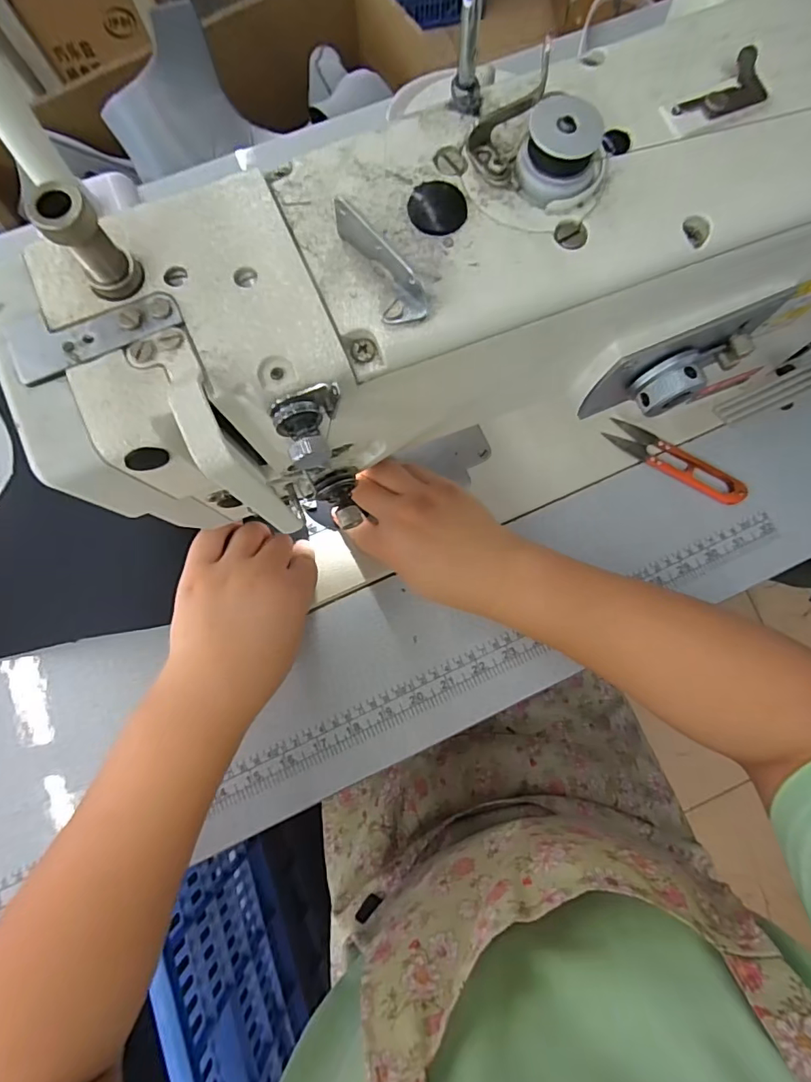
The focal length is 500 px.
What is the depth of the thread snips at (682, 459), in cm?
40.0
